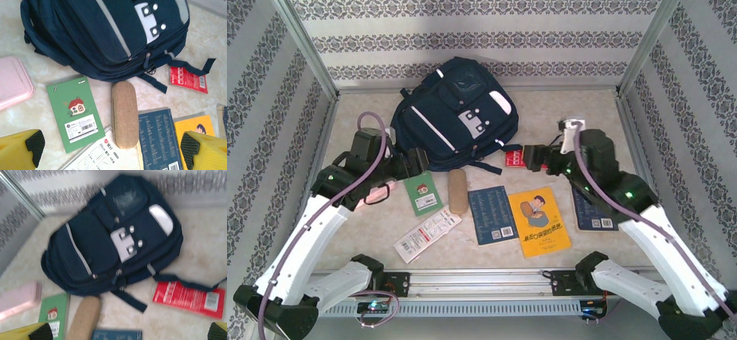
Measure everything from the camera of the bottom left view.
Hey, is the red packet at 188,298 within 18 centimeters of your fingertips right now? Nope.
